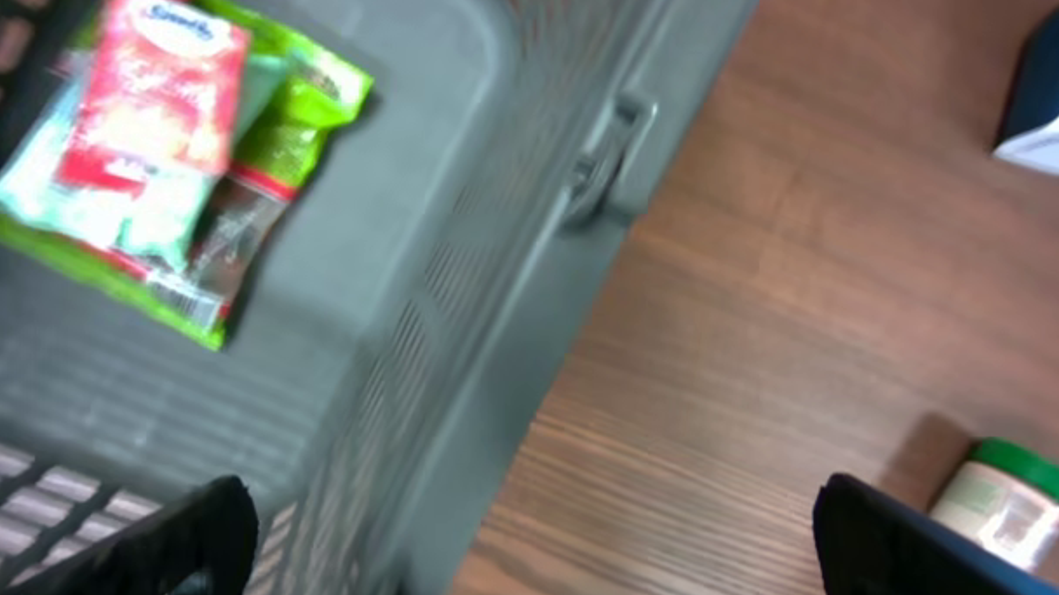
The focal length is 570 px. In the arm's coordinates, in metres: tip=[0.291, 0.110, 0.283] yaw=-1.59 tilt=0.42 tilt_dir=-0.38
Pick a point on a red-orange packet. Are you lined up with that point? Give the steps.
Red-orange packet: pixel (155, 122)
Going straight down, the gripper lands at: (468, 326)
Offset right in the picture ~ -0.152 m
Offset up in the picture ~ 0.108 m
Picture right, in the arm's axes = (cos(yaw), sin(yaw)) = (cos(-1.59), sin(-1.59)) = (-0.019, -1.000)
Picture up, in the arm's axes = (-sin(yaw), cos(yaw)) = (1.000, -0.019)
Move = offset right * picture right + offset up * picture up = -0.152 * (-0.019, -1.000) + 0.108 * (1.000, -0.019) = (0.111, 0.150) m
Target = tip + move = (0.291, 0.110) + (0.111, 0.150) = (0.402, 0.260) m
Length of the move = sqrt(0.111**2 + 0.150**2) = 0.187 m
Lined up (within 0.02 m)? 0.187 >= 0.02, so no
